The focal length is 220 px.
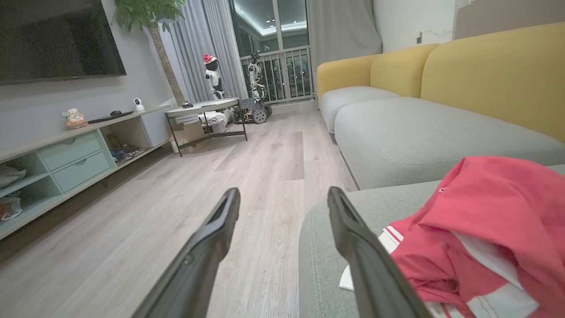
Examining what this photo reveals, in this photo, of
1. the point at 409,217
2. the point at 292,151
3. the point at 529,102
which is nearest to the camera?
the point at 409,217

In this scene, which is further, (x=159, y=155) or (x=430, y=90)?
(x=159, y=155)

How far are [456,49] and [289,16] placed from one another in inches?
115.93

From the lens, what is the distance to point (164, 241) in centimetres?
104.1

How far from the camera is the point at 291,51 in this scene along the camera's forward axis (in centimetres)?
358.9

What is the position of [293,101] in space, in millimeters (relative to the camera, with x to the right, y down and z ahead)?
(190, -996, 3861)

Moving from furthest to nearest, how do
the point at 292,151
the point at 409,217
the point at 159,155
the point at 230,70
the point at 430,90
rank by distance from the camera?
the point at 230,70 > the point at 159,155 > the point at 292,151 > the point at 430,90 > the point at 409,217

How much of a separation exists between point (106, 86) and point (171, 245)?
1.899 metres

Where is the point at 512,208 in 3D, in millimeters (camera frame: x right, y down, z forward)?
(198, 43, 185)

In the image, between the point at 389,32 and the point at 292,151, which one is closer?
the point at 292,151

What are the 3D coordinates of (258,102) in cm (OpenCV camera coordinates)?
(-34.9, -81.4, 322.6)

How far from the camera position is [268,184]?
55.42 inches

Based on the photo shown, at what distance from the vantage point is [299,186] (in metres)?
1.318

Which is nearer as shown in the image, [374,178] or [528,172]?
[528,172]

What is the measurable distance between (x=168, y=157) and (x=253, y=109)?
1381mm

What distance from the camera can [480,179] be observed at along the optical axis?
22.0 centimetres

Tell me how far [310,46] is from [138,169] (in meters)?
2.790

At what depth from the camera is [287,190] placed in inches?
51.27

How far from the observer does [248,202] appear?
49.04 inches

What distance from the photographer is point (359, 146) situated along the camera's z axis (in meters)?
0.981

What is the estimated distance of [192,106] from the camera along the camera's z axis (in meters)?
2.386

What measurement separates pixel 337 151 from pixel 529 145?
3.773ft

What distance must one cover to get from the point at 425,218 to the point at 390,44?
3.020 meters
